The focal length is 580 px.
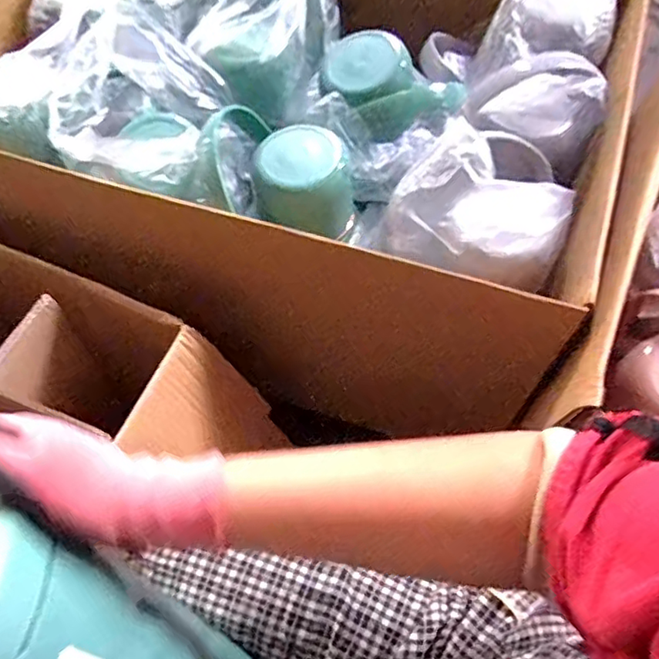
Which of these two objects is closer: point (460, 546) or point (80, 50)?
point (460, 546)

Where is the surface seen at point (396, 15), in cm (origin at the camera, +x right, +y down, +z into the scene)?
(9.0, -44.0, 93.9)

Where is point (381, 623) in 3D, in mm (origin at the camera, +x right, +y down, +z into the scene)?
(33, 192, 351)

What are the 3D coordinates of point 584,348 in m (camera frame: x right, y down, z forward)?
(0.227, 0.024, 0.546)

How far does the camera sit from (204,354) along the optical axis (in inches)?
21.55

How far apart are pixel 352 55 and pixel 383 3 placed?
1.023ft

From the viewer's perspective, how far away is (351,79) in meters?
0.671

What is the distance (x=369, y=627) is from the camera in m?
0.349

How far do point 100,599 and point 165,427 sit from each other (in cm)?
27.2

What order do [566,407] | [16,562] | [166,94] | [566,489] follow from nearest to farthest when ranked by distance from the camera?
[16,562], [566,489], [566,407], [166,94]

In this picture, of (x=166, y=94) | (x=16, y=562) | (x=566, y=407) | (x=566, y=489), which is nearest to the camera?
(x=16, y=562)

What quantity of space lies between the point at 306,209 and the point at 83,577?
45.1cm

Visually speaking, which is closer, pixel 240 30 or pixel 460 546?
pixel 460 546

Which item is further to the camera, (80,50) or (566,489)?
(80,50)

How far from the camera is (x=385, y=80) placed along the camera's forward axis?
0.680 metres

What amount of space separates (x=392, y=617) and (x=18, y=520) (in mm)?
240

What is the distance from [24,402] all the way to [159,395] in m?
0.122

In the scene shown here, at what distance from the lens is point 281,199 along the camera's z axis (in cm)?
61.5

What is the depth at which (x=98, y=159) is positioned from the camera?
0.568 meters

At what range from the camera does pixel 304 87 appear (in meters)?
0.743

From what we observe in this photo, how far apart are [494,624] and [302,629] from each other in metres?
0.122

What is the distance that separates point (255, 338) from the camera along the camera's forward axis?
71.5 cm

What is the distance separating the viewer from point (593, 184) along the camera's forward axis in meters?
0.622
